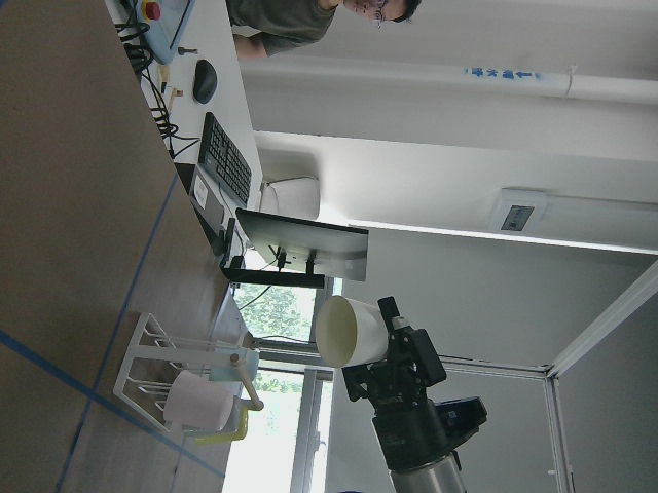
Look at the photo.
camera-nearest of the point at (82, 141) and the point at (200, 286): The point at (82, 141).
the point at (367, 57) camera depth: 2.691 m.
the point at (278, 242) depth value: 1.254 m.
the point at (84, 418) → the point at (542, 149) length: 2.315 m.
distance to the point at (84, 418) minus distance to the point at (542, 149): -1.719 m.
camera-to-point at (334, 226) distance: 1.101 m.
